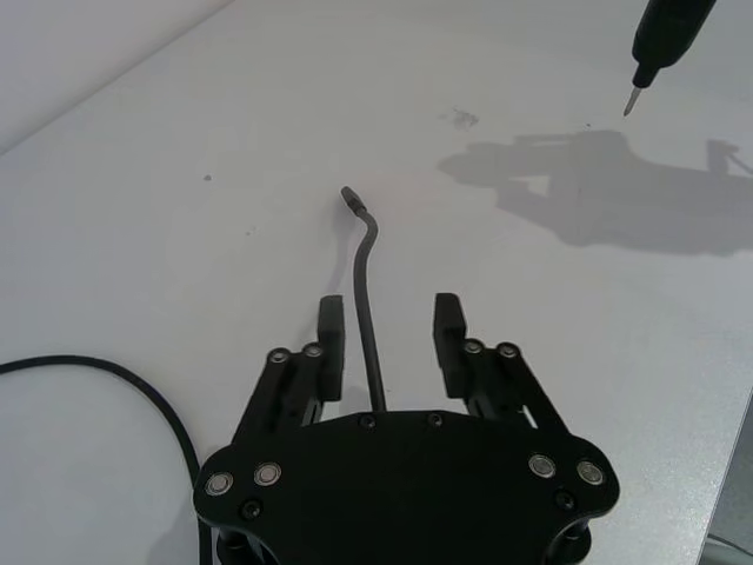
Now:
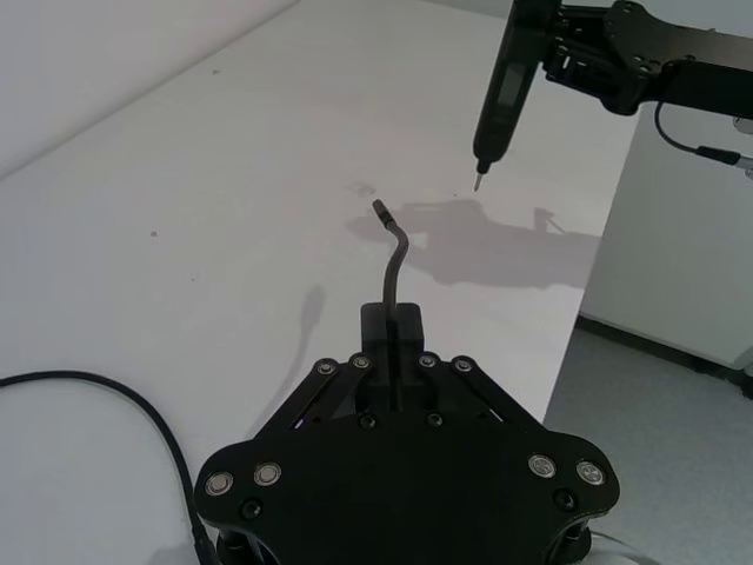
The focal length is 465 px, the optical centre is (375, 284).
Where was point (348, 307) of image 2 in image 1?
[436, 272]
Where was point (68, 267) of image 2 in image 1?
[109, 214]
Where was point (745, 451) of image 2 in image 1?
out of view
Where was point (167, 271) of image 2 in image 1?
[216, 220]
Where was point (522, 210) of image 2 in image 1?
[688, 145]
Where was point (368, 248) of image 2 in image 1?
[467, 195]
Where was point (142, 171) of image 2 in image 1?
[202, 103]
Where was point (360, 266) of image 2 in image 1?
[455, 218]
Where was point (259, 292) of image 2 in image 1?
[323, 249]
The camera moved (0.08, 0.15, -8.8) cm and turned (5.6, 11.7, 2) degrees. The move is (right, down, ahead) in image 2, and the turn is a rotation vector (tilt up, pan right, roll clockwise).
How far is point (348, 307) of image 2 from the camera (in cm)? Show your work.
Match in image 1: (436, 272)
Lens distortion: small
With the camera's turn undone = (436, 272) rotated by (-5.6, -11.7, -2) degrees = (341, 317)
Disparity in y = 317 - 307 = 10 px
Pixels from centre = 317 - 284 = 33 px
Depth = (focal length · move down - pixels from centre · move ahead) / disparity = (465 · 0.15 - 33 · (-8.8)) / 10 = (69.75 - (-290.4)) / 10 = 360.15 / 10 = 36.0 cm
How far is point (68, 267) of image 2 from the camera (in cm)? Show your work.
Match in image 1: (109, 214)
Lens distortion: small
With the camera's turn undone = (109, 214) rotated by (-5.6, -11.7, -2) degrees = (-34, 265)
Disparity in x = -34 - 68 = -102 px
Pixels from centre = -34 - 375 = -409 px
Depth = (focal length · move right - pixels from centre · move ahead) / disparity = (465 · 0.08 - (-409) · (-8.8)) / (-102) = (37.2 - 3599.2) / (-102) = -3562 / (-102) = 34.9 cm
